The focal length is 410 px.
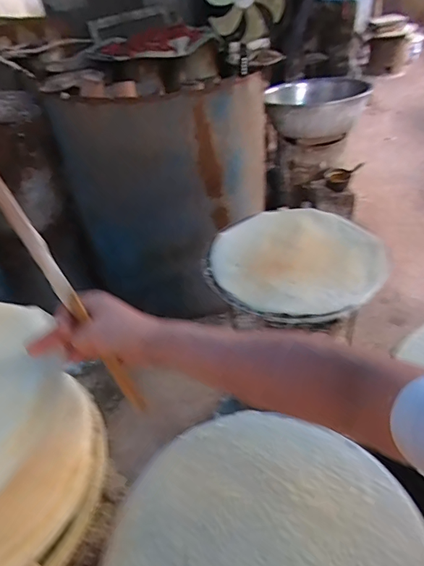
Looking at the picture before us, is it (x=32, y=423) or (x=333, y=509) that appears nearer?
(x=32, y=423)

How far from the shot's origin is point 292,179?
2136 mm

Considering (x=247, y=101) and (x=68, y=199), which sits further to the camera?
(x=68, y=199)

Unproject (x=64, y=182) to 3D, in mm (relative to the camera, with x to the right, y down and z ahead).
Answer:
(-628, -428, 1741)

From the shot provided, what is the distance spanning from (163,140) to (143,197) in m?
0.252

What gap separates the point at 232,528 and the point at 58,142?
157.8cm

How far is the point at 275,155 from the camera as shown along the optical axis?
2601 millimetres

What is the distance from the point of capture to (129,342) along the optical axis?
41.8cm

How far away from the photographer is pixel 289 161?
213.9 centimetres

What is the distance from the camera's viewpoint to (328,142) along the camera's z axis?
196.7 centimetres

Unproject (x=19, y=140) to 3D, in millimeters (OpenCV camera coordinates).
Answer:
(-713, -526, 1518)

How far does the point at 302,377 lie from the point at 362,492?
23.5 centimetres

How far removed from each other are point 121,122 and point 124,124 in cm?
1.3

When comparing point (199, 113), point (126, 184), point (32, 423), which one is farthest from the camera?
point (126, 184)

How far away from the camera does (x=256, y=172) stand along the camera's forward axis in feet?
5.825

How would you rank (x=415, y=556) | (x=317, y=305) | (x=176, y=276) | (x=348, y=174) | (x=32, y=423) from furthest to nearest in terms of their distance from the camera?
(x=348, y=174) → (x=176, y=276) → (x=317, y=305) → (x=415, y=556) → (x=32, y=423)

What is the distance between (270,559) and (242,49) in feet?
8.678

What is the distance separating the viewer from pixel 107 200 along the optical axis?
5.491 feet

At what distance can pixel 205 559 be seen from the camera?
18.28 inches

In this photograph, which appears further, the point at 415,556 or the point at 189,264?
the point at 189,264

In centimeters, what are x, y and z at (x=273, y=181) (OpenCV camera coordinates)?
(40.7, -66.9, 270.3)

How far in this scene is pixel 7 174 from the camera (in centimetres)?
157.1

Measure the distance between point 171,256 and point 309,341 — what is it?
1.379m
